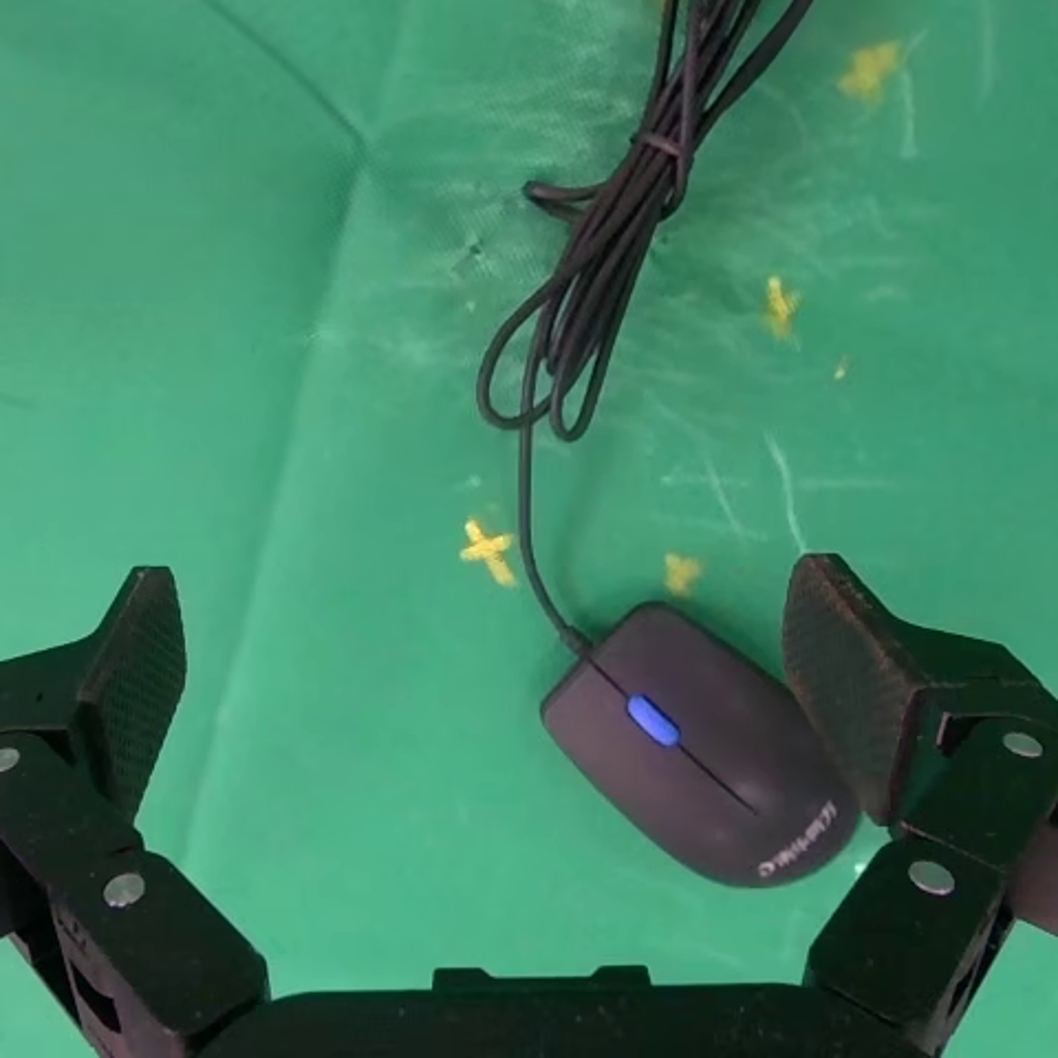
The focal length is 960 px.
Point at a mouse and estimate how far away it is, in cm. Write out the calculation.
Pixel: (677, 726)
Edges: (590, 648), (826, 860)
Size in the image = √((826 − 590)² + (860 − 648)²) = 317 px
True size ≈ 9.7 cm
Distance = focal length × true size ÷ size in the image = 960 × 9.7 ÷ 317 = 29.4 cm
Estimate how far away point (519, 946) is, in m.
0.33
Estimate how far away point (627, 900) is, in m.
0.32
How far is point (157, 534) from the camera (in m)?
0.26
